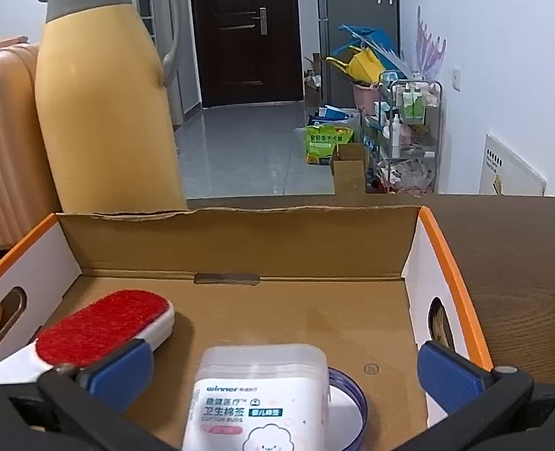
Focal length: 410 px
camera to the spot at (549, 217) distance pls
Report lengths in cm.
41.3 cm.

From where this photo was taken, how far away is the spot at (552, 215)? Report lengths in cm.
41.6 cm.

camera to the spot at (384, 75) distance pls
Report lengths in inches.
80.2 in.

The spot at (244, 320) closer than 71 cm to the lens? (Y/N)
Y.

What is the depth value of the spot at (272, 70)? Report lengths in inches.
165.3 in.

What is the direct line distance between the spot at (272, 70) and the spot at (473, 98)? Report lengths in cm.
316.6 cm.

